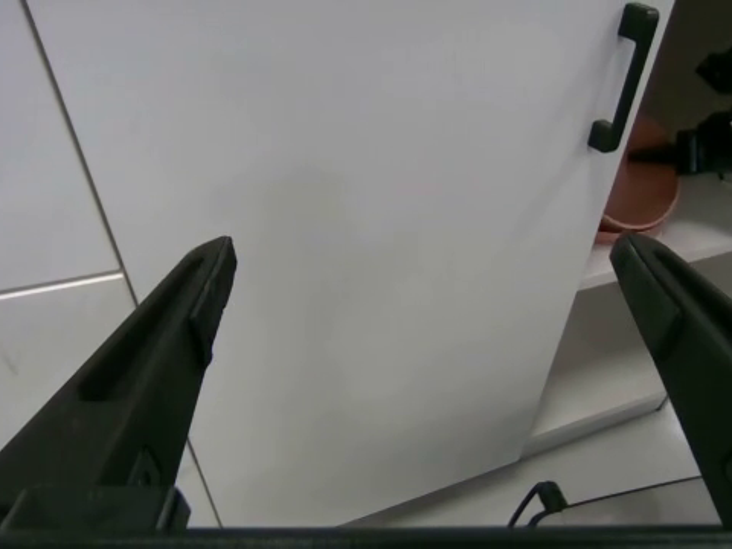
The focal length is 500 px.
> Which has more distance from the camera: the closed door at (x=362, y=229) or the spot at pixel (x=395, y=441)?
spot at pixel (x=395, y=441)
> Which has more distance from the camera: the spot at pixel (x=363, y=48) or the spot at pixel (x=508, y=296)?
spot at pixel (x=508, y=296)
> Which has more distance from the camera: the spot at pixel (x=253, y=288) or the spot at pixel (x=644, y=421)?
spot at pixel (x=644, y=421)
